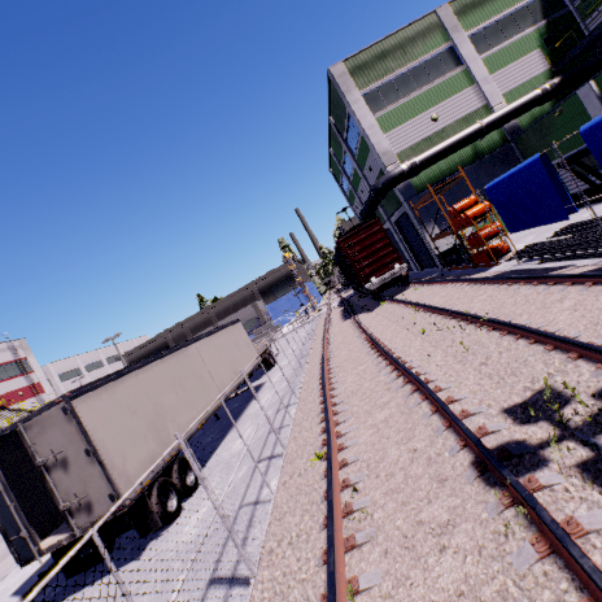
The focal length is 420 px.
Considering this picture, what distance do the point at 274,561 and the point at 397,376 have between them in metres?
5.07

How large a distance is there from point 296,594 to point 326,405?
5.54m

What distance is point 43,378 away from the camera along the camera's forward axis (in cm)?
5285

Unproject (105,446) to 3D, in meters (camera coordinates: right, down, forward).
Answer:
(-4.35, 3.24, 10.11)

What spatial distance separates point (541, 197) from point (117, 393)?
1275cm

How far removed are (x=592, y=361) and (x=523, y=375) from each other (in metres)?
1.11

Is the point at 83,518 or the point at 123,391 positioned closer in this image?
the point at 83,518

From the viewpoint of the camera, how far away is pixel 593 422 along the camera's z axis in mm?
4701

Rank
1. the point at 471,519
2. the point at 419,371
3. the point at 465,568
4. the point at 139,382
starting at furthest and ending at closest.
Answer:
the point at 139,382
the point at 419,371
the point at 471,519
the point at 465,568

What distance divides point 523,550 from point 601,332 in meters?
4.24

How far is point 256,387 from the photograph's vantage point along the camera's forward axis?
25.3 metres

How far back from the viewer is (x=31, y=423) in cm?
991

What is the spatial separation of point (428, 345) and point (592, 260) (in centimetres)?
492

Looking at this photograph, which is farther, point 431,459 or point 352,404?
point 352,404

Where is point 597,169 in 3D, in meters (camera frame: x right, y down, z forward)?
(15.54, -6.89, 20.00)

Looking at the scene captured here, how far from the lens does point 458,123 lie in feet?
83.6

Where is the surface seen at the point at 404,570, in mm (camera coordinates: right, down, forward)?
(1040, 2630, 4266)

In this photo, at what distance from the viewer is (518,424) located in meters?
5.43

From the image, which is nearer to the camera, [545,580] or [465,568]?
[545,580]

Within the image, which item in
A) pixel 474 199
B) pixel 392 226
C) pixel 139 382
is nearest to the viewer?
pixel 139 382

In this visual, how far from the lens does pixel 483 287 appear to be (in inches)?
549

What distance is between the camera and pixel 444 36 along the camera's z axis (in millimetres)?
25255

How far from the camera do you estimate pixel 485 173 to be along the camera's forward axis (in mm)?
25523
